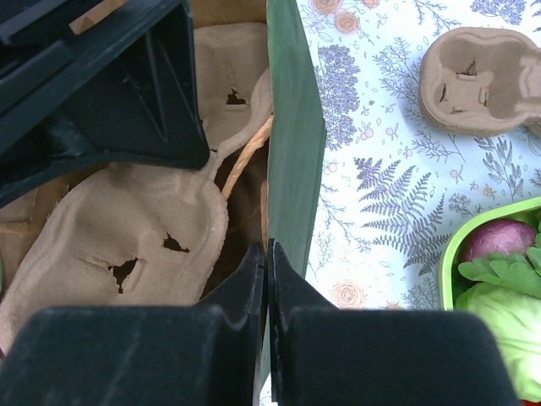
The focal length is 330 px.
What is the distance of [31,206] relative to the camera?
0.17 meters

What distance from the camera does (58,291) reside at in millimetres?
164

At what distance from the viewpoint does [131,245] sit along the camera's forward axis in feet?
0.62

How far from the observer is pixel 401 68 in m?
0.40

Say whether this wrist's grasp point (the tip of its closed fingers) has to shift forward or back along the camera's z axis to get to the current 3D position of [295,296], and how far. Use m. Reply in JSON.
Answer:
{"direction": "back", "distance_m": 0.063}

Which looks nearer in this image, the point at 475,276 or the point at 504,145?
the point at 475,276

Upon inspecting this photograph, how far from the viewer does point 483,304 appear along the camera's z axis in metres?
0.29

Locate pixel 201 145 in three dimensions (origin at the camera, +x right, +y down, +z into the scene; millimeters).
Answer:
(-33, -30, 160)

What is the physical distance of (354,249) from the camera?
393 mm

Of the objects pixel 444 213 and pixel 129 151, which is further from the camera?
pixel 444 213

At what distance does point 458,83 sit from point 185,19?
35.3cm

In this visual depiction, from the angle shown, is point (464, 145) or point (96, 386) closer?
point (96, 386)

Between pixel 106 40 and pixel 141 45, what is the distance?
1.9cm

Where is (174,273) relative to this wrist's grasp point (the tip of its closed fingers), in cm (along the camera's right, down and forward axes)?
(-5.0, 1.7, 2.8)

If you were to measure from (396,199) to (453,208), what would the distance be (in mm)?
65

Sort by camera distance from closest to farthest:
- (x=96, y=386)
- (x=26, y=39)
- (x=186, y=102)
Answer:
(x=96, y=386), (x=26, y=39), (x=186, y=102)

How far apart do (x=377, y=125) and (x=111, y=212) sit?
0.32 meters

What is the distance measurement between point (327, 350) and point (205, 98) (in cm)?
21.8

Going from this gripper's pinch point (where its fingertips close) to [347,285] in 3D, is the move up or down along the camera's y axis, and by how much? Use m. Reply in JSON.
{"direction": "down", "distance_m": 0.074}

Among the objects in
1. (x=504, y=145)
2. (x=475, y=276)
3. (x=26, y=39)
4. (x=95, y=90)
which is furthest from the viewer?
(x=504, y=145)

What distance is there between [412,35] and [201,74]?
30.7 centimetres

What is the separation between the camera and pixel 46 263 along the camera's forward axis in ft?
0.53

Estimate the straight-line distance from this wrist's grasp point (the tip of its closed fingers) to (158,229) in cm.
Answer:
7.2

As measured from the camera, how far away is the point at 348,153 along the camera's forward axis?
1.311ft

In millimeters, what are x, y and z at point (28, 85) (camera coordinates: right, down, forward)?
(-53, -27, 72)

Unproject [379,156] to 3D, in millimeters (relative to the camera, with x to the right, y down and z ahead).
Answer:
(129, -59, 395)

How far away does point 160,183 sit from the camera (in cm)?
16.5
